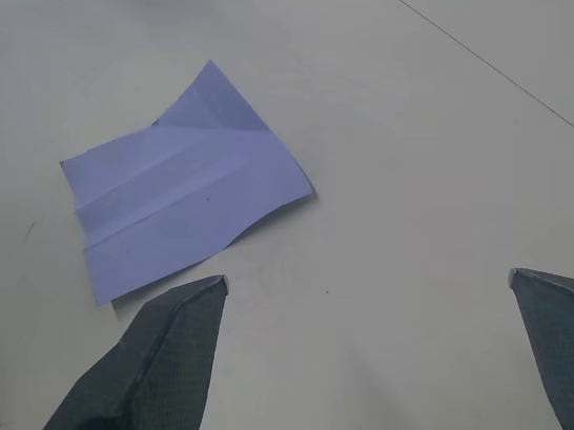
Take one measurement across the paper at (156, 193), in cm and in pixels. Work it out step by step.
True size ≈ 13.7 cm
Edges: (86, 238), (264, 124)
Apparent size = √((264 - 86)² + (238 - 124)²) = 211 px
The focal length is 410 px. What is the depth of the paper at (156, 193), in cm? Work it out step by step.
Depth = focal length · true size / apparent size = 410 · 13.7 / 211 = 26.6 cm
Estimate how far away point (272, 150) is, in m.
0.269
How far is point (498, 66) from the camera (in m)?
0.292
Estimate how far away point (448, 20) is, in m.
0.328
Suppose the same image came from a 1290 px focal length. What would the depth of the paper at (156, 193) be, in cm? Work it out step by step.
Depth = focal length · true size / apparent size = 1290 · 13.7 / 211 = 83.8 cm
